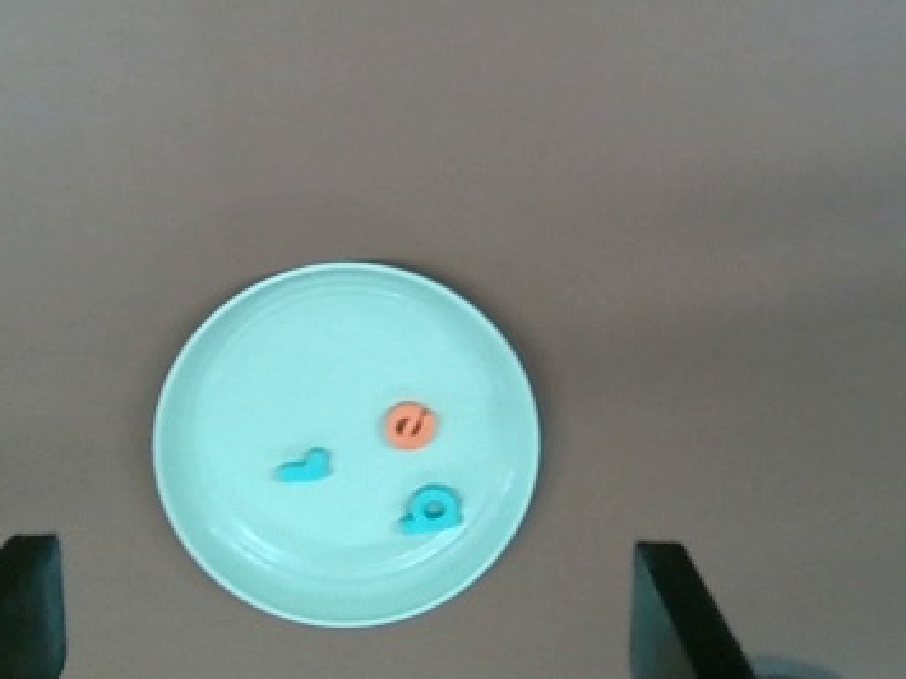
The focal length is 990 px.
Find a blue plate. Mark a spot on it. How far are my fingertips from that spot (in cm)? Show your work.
Where the fingertips would meet: pixel (357, 565), depth ≈ 16.4 cm
Blue plate: pixel (345, 419), depth ≈ 52.4 cm
Ahead = object depth - fingertip depth = 52.4 - 16.4 = 36.0 cm
Right of the fingertips ≈ -3.0 cm
Down from the fingertips ≈ 5.4 cm
Total distance = sqrt(ahead^2 + right^2 + down^2) = sqrt(36.0^2 + (-3.0)^2 + 5.4^2) = 36.5 cm
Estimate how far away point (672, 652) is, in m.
0.125
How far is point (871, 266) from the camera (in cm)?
52.2
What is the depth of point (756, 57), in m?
0.504
